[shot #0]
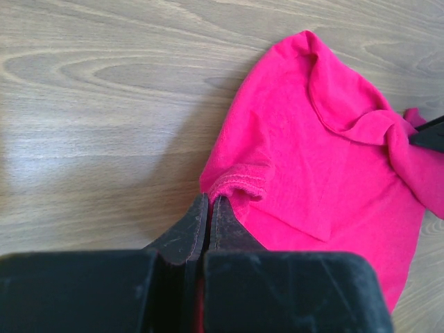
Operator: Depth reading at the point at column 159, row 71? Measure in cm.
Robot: 23.6
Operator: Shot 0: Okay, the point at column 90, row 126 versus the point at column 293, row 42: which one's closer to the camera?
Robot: point at column 90, row 126
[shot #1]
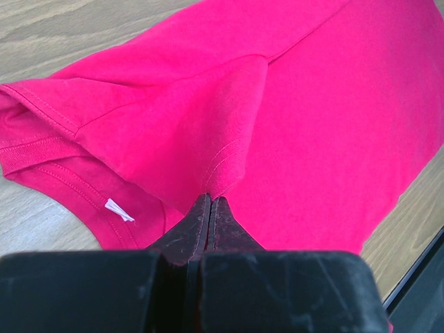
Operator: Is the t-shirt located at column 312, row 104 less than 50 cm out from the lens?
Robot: yes
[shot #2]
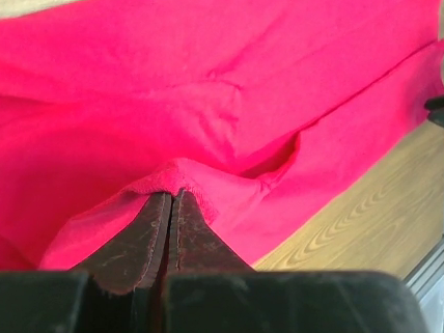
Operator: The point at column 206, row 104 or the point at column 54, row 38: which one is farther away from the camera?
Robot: point at column 206, row 104
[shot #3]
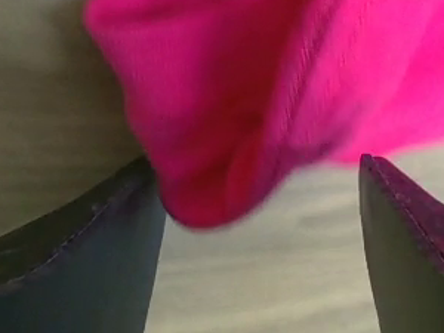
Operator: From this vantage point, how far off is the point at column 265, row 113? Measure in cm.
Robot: 13.2
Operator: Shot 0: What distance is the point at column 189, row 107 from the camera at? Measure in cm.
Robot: 24.9
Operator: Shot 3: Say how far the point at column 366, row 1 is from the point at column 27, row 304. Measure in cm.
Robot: 8.4
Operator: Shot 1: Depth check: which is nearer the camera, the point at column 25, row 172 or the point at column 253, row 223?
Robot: point at column 25, row 172
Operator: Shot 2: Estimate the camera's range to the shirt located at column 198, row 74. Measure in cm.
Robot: 29.2
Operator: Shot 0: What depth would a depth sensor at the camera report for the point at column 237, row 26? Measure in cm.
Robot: 27.4
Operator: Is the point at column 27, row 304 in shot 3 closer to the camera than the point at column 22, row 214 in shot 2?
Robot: yes
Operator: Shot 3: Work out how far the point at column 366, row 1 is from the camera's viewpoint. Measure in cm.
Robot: 11.6
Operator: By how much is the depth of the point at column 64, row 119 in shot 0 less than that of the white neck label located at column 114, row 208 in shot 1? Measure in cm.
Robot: 3.1
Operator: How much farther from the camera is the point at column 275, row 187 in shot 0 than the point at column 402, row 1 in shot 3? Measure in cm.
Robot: 16.5
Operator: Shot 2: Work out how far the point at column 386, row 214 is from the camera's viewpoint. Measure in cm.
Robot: 58.5
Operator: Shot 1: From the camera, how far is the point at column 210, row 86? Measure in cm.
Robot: 27.4
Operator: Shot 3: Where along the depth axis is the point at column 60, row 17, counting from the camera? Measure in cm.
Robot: 12.6
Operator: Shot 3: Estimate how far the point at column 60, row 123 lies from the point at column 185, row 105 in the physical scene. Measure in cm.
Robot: 3.0
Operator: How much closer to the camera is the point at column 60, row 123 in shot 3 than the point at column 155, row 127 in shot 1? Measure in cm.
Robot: 11.1
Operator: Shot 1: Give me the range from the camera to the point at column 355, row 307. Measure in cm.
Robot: 3.0
